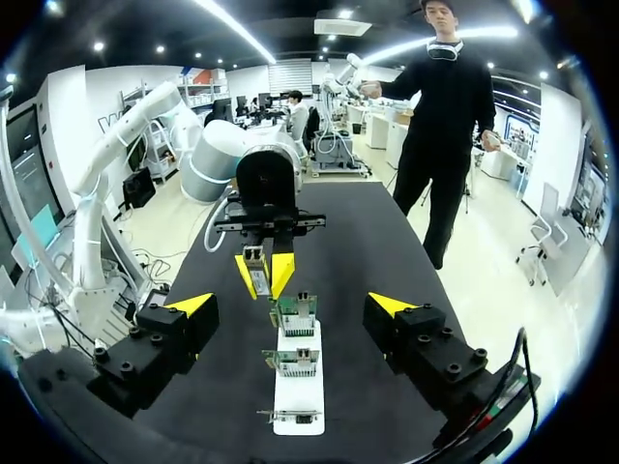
**Out of the cards seen at [295, 311] and point [428, 123], which is closer in? Answer in a sentence.**
The cards seen at [295, 311] are the nearer one.

**At what distance from the camera does point [213, 81] appear? [centimeters] A rough figure will do. Tell me briefly.**
Estimated at 496 cm.

**Estimate, in the real 3D scene, the distance from point [378, 153] to the cards seen at [295, 311]. [centimeters] A rough figure will do. Tell me briefly.**
Best guess: 386 cm.

**checking depth order, the held module seen at [253, 272] or point [293, 308] nearer the camera? Reply in plain English.**
The held module seen at [253, 272], by the look of it.

**Give me the depth of point [138, 219]. [centimeters] A rough figure will do. Answer in a sentence.**
Its depth is about 224 cm.

